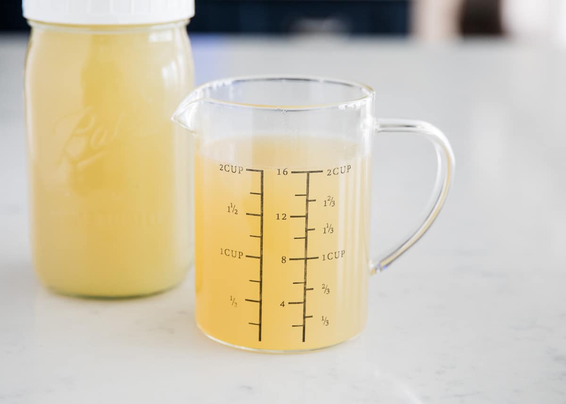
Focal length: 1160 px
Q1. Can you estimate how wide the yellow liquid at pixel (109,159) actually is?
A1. 8.5 cm.

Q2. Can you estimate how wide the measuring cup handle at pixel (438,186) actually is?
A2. 4.6 cm.

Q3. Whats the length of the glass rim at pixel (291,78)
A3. 9.3 cm.

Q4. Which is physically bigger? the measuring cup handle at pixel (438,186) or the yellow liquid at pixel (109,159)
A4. The yellow liquid.

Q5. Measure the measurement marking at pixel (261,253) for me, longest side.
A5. 8.3 cm.

